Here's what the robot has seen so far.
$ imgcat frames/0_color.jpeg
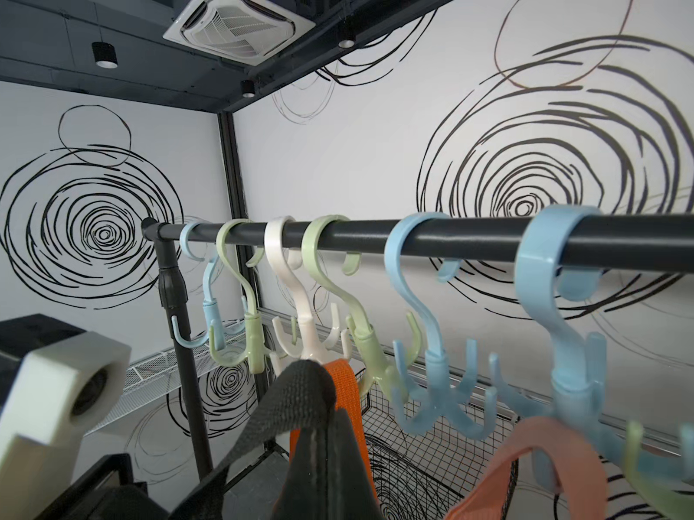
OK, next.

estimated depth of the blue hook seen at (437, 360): 17.8cm
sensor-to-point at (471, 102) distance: 41.4cm
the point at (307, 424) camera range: 8.2cm
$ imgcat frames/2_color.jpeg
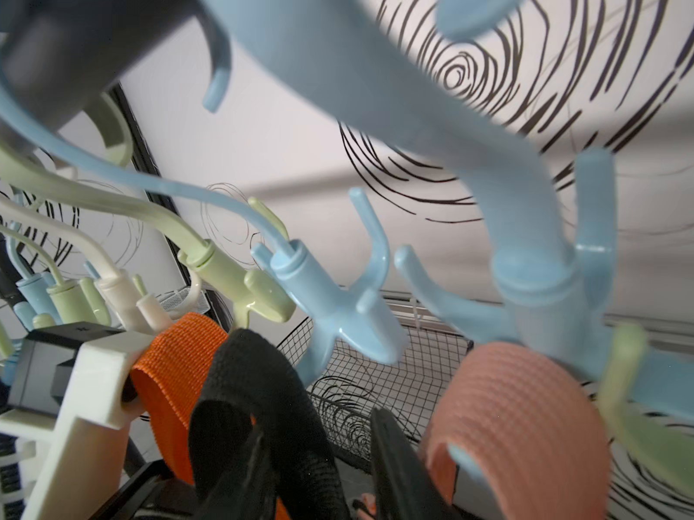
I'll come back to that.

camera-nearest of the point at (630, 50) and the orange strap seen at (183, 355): the orange strap seen at (183, 355)
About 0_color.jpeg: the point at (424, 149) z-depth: 46.5cm
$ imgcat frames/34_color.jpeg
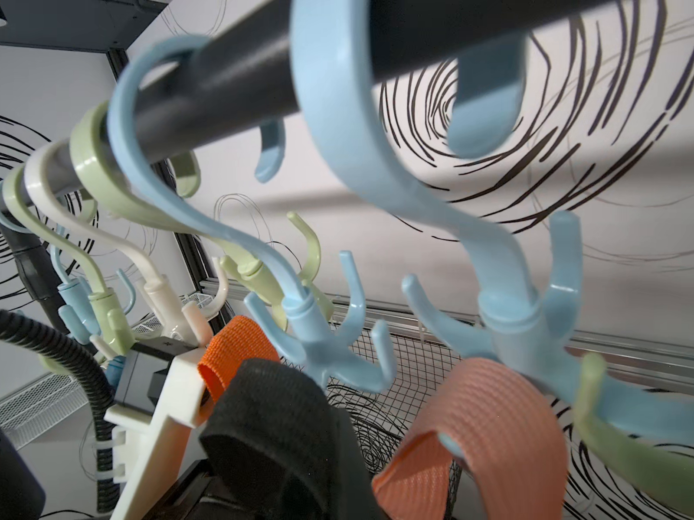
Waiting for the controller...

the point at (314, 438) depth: 7.2cm
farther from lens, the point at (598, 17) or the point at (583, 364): the point at (598, 17)
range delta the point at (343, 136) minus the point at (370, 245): -42.1cm
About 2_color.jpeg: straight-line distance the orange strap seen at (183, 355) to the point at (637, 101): 36.9cm
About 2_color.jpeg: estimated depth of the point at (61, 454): 10.4cm
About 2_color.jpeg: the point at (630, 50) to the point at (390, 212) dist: 24.6cm
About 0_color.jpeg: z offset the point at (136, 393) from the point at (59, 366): 48.6cm
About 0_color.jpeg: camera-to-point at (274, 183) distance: 71.2cm
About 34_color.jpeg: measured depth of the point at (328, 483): 6.4cm
